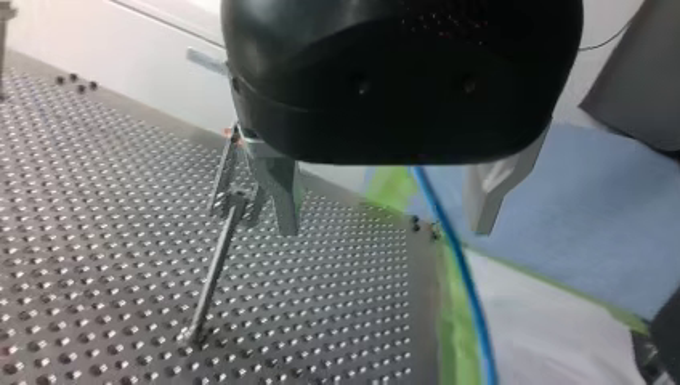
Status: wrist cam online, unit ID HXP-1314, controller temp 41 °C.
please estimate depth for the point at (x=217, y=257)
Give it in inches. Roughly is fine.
About 13 inches
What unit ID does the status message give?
HXP-1314
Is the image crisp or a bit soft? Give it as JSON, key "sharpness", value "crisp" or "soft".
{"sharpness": "soft"}
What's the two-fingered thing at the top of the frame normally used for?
Gripping and picking up objects
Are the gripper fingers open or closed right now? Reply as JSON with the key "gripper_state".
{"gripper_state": "open"}
